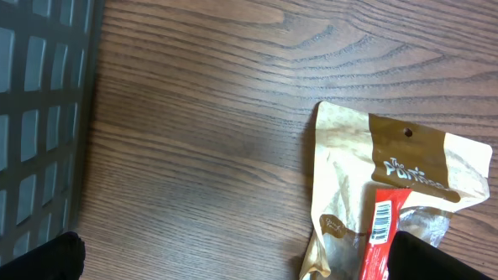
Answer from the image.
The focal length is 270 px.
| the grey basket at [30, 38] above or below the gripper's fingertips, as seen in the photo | above |
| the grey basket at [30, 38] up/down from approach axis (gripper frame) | up: 6.4 cm |
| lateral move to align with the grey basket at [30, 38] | left: 10.3 cm |
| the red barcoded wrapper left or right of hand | right |
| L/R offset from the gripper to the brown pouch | right: 11.6 cm |
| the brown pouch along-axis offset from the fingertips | 11.9 cm |
